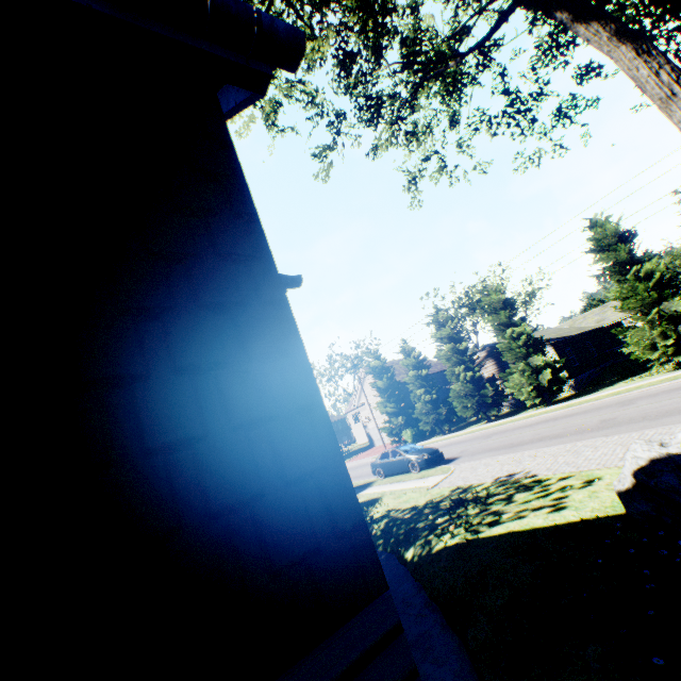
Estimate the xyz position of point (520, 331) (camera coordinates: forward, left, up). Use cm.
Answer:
(2684, -1422, 71)

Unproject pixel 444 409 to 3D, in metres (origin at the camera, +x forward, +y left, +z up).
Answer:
(34.41, -10.48, -6.94)

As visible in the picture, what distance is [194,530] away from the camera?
1.24 metres

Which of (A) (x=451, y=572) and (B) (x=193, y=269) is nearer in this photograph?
(B) (x=193, y=269)

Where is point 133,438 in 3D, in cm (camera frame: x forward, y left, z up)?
(127, 77, -37)

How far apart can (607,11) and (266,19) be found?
11.7 m

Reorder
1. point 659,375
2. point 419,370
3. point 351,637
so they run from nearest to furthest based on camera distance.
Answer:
1. point 351,637
2. point 659,375
3. point 419,370

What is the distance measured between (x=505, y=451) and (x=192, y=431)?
17392 mm

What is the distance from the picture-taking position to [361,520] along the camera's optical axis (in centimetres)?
159

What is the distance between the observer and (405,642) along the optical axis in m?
1.46

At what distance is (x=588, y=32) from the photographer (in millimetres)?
6859

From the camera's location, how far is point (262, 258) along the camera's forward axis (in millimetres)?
1942

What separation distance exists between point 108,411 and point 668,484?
7961 mm

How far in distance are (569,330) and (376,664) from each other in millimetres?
40188

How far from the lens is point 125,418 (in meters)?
1.28

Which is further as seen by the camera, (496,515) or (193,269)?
(496,515)

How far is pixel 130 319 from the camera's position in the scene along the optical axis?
1436mm

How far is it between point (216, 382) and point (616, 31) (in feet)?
32.7

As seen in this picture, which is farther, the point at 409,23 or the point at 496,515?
the point at 409,23

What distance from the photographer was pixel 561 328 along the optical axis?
39.3m

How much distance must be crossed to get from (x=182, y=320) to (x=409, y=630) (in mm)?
8223

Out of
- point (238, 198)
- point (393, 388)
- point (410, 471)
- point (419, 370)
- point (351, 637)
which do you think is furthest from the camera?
point (393, 388)

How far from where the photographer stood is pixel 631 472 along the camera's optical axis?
636 cm
